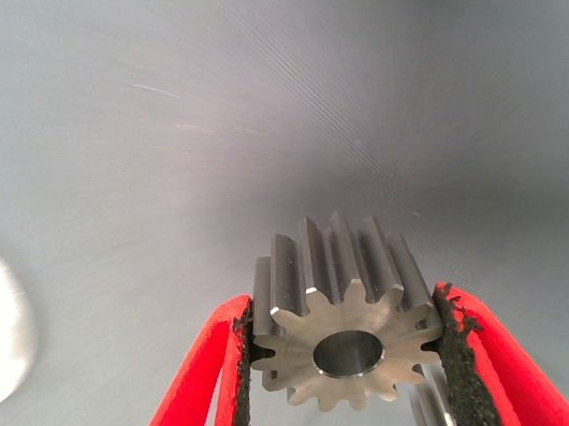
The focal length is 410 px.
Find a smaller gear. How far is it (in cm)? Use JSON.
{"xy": [344, 340], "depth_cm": 9.2}
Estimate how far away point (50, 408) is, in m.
0.18
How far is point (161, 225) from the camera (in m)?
0.15
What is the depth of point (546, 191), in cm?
16.0
